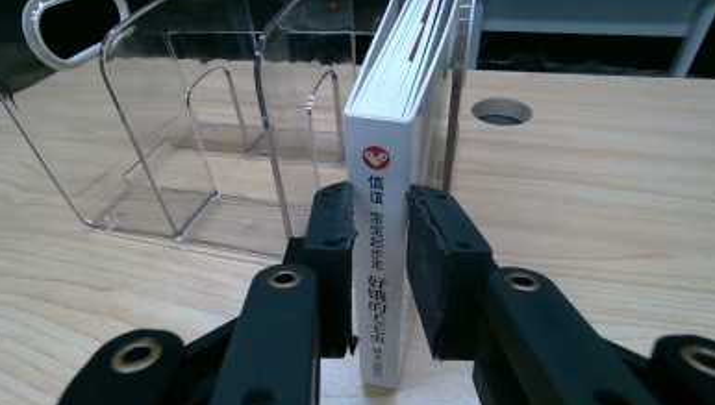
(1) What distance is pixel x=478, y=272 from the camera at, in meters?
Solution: Seen from the camera, pixel x=478, y=272 lies at a depth of 0.075 meters.
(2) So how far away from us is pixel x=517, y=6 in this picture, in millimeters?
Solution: The z-distance from the camera to pixel x=517, y=6 is 1509 millimeters.
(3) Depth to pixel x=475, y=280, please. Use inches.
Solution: Pixel x=475, y=280 sits 3.0 inches from the camera.
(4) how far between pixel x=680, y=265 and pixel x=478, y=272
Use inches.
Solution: The real-world distance between pixel x=680, y=265 and pixel x=478, y=272 is approximately 8.0 inches.
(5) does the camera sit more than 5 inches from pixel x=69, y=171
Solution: Yep
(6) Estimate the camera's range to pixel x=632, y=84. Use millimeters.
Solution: The camera is separated from pixel x=632, y=84 by 370 millimeters.
